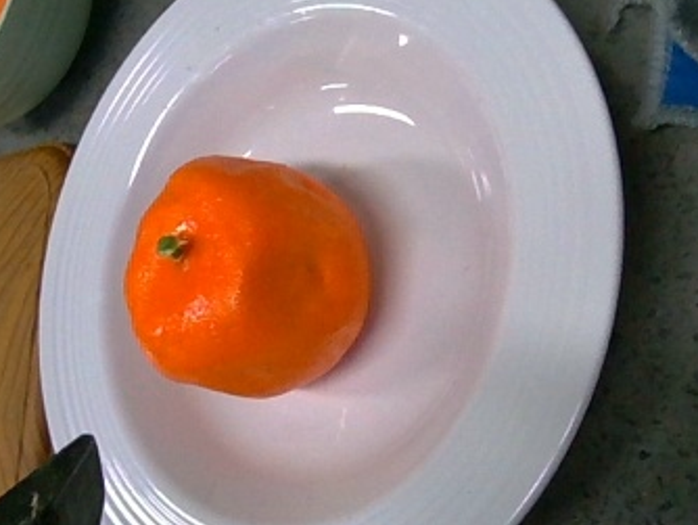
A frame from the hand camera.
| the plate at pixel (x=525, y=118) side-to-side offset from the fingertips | Right by 1.3 inches. |
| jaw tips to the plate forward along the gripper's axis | 5.0 inches. |
